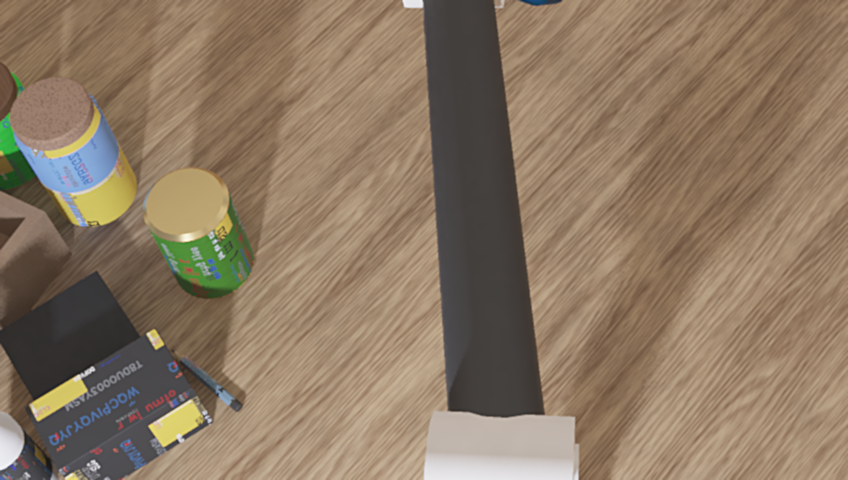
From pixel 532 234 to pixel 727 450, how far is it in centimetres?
25.9

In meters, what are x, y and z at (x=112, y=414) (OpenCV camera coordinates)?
(-0.250, 0.140, 1.067)

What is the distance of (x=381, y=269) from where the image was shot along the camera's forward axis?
119.3cm

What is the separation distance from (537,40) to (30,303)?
0.543 meters

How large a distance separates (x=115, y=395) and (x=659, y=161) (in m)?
0.528

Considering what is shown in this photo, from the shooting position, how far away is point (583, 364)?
1127 millimetres

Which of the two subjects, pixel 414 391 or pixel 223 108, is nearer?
pixel 414 391

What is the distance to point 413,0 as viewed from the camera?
911 millimetres

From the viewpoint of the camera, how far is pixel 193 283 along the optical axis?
1.167 meters

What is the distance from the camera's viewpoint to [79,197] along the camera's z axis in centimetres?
119.8

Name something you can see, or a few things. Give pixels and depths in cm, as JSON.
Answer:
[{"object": "can", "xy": [199, 232], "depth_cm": 110.3}, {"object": "box", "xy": [119, 413], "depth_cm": 106.6}]

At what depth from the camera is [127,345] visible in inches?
43.20

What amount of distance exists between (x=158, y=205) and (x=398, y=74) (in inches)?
11.90

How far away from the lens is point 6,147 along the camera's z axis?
1226mm

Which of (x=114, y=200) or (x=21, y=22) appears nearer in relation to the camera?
(x=114, y=200)

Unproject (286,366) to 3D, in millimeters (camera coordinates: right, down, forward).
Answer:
(-119, 110, 1153)

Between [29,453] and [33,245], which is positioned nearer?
[29,453]

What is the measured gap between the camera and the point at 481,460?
60.7 centimetres
